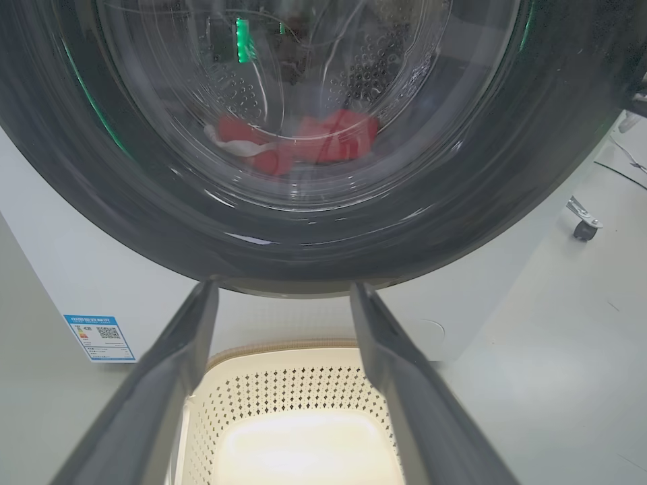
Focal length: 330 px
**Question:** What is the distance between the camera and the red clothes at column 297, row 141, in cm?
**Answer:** 32.8 cm

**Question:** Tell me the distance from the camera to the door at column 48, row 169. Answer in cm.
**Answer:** 22.0 cm

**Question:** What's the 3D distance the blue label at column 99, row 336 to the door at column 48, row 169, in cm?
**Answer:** 25.9 cm

